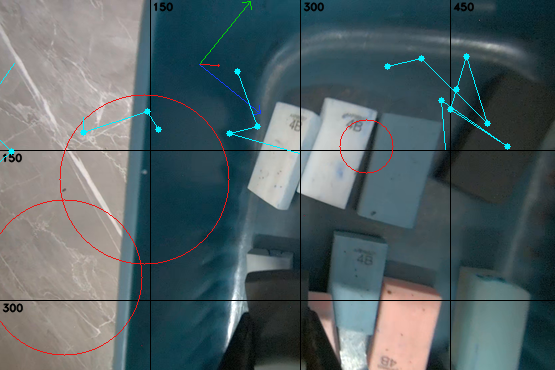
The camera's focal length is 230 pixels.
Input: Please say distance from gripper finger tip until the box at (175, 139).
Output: 8.0cm
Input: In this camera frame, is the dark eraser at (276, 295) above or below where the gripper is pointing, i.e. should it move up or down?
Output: Up
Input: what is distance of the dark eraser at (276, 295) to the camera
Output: 8.7cm
